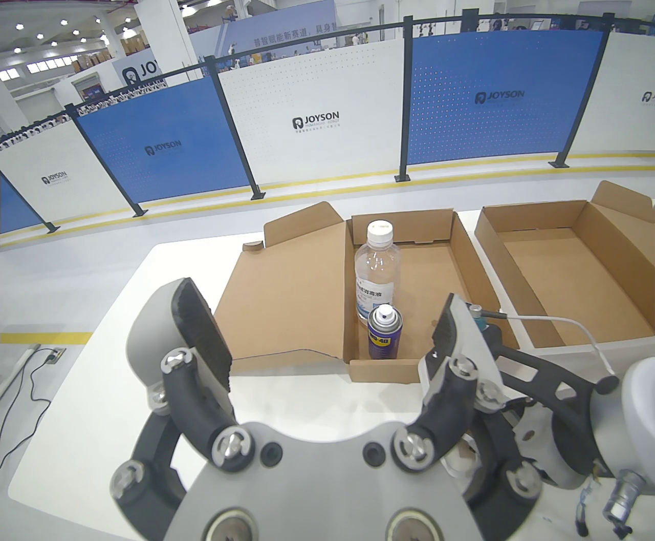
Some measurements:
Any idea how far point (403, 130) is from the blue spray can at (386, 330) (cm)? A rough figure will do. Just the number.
233
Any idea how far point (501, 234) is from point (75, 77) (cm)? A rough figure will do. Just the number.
374
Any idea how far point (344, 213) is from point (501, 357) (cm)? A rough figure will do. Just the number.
196
